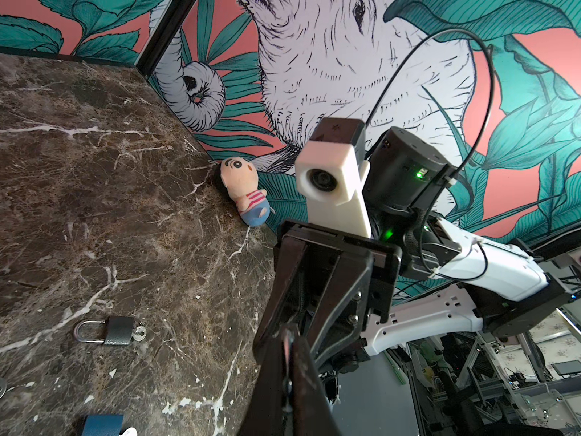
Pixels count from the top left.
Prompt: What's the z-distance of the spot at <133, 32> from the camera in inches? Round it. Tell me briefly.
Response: The spot at <133, 32> is at a depth of 22 in.

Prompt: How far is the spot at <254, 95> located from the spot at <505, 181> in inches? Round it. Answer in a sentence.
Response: A straight line from the spot at <254, 95> to the spot at <505, 181> would be 26 in long.

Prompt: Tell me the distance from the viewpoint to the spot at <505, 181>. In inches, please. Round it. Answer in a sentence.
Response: Relative to the camera, the spot at <505, 181> sits at a depth of 24 in.

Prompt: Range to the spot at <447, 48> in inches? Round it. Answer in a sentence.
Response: The camera is separated from the spot at <447, 48> by 20 in.

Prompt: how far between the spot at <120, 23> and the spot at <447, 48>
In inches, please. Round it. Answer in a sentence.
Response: The direct distance between the spot at <120, 23> and the spot at <447, 48> works out to 28 in.

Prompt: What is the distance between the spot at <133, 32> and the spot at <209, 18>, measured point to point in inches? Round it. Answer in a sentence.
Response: A string stretched from the spot at <133, 32> to the spot at <209, 18> would measure 7 in.

